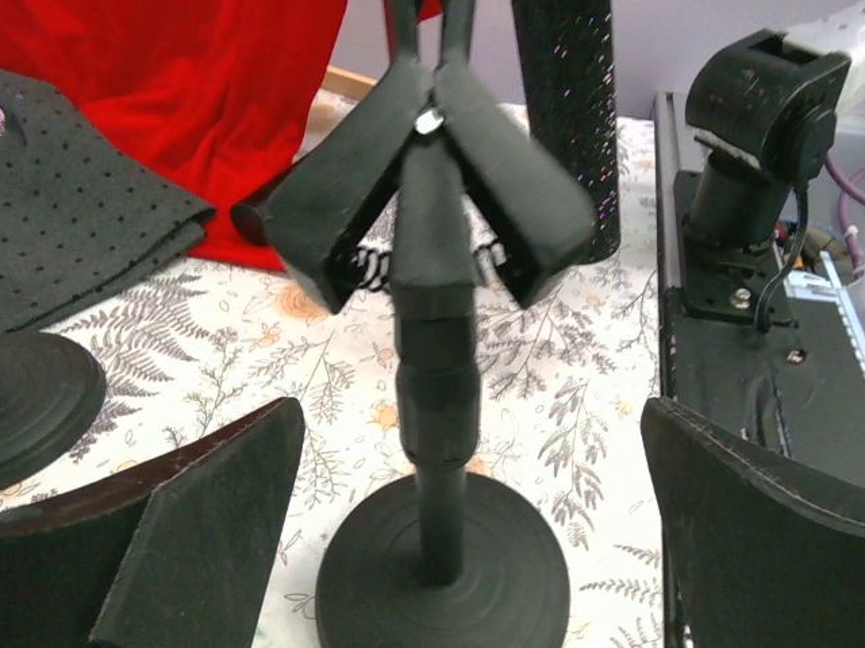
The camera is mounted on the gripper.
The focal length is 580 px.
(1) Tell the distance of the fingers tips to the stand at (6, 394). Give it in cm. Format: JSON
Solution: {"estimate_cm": 29.5}
